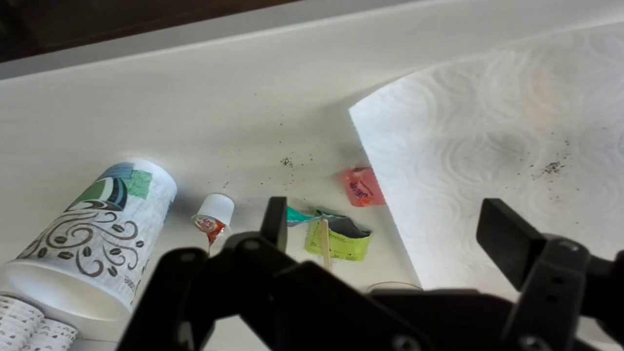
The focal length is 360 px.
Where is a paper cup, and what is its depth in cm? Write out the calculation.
Pixel: (111, 234)
Edge pixels: (58, 309), (111, 167)
Size in pixels = sqrt((111 - 58)^2 + (309 - 167)^2) = 152 px
Physical size ≈ 11.8 cm
Distance = focal length * physical size / size in pixels = 360 * 11.8 / 152 = 27.9 cm
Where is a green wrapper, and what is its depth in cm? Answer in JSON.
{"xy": [341, 246], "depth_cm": 33.9}
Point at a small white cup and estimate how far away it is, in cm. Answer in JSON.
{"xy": [216, 207], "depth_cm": 31.6}
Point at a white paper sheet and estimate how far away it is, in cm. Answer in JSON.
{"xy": [468, 122], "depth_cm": 22.9}
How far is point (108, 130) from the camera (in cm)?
29.0
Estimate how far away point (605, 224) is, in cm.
27.0
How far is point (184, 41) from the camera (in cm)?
23.0
